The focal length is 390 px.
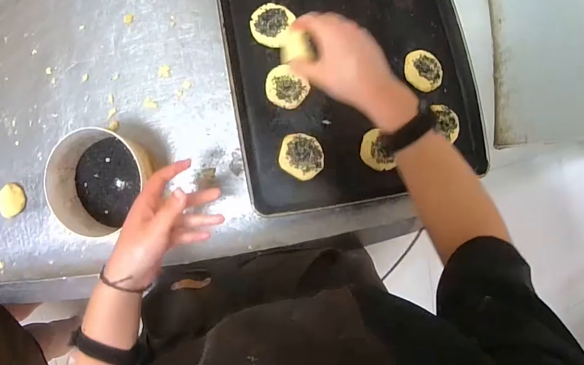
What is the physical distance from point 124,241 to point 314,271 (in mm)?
217

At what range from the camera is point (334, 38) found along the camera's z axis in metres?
0.400

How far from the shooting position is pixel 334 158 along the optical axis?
0.588 m

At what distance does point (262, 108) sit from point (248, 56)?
0.086m

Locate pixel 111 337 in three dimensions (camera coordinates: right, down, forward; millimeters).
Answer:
(-185, 167, 352)

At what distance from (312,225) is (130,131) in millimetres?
319

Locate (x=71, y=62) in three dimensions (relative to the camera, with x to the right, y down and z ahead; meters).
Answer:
(-0.371, -0.203, 0.556)

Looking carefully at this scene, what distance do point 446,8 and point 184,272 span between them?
0.609 meters

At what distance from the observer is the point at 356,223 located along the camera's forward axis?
0.584 meters

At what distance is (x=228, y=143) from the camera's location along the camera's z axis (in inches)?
22.94

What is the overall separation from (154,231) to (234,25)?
37.0cm

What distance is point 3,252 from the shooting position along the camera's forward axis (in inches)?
21.89

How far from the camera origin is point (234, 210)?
23.12 inches

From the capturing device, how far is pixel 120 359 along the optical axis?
35.9 centimetres

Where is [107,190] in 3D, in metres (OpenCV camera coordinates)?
(-0.284, 0.015, 0.549)

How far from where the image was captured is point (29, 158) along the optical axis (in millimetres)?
553

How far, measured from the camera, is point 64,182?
1.677 ft

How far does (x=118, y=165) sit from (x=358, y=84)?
381mm
